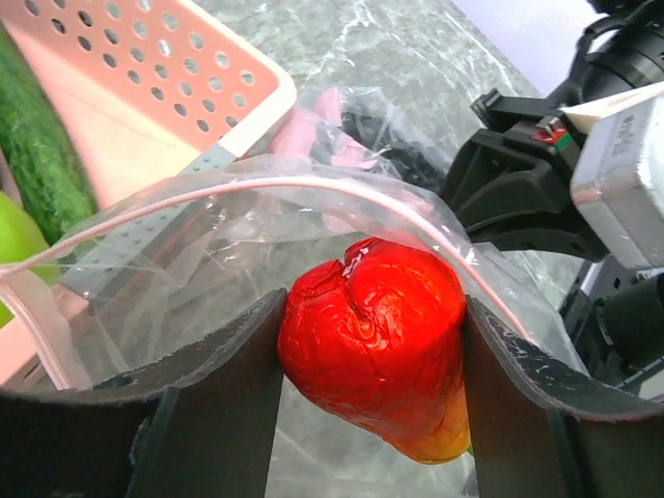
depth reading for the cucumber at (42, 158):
19.6 centimeters
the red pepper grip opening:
5.0 centimeters
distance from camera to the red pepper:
11.8 centimeters
